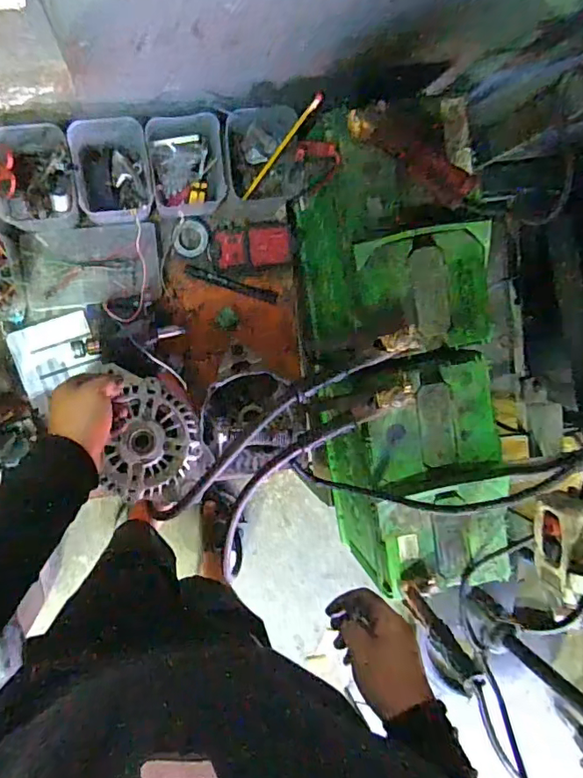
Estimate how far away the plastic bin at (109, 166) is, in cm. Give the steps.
Edges: (109, 117), (109, 224)
True size across the view ≈ 13.2 cm
Apparent size = 224 - 117 = 107 px
Focal length ≈ 530 px
Distance from the camera = focal length × true size / apparent size = 530 × 13.2 / 107 = 65.4 cm
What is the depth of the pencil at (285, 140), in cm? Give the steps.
Edges: (324, 93), (243, 199)
True size across the view ≈ 16.1 cm
Apparent size = √((324 - 243)² + (199 - 93)²) = 133 px
Distance from the camera = focal length × true size / apparent size = 530 × 16.1 / 133 = 64.2 cm
